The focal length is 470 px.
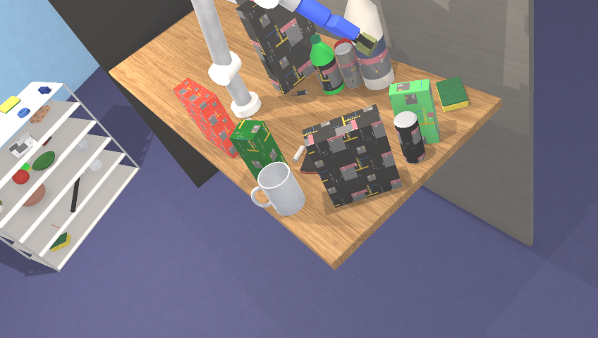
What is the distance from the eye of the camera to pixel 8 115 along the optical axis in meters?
2.481

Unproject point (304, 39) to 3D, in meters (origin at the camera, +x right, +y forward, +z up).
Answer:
(0.016, 1.478, 0.403)

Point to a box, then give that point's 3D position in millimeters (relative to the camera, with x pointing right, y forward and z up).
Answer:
(256, 145), at (-102, 1136, 57)

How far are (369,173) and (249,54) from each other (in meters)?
0.887

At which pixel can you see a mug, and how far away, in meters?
[281, 194], 1.130 meters

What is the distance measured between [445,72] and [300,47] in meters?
0.456

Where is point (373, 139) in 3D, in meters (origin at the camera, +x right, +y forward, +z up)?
(0.158, 1.007, 0.062)

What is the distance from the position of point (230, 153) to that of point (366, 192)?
461mm

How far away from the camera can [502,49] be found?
1223 mm

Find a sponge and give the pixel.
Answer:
[452, 94]

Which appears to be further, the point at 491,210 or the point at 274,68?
the point at 491,210

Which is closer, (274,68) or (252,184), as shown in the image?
(252,184)

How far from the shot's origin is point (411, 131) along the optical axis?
1.075m

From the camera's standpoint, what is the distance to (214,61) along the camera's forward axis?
54.66 inches

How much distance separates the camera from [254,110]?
59.37 inches

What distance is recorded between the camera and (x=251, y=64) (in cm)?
172.1

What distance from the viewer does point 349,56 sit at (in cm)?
134.4

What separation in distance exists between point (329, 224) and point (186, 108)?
58.8cm

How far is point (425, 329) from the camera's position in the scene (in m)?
1.728
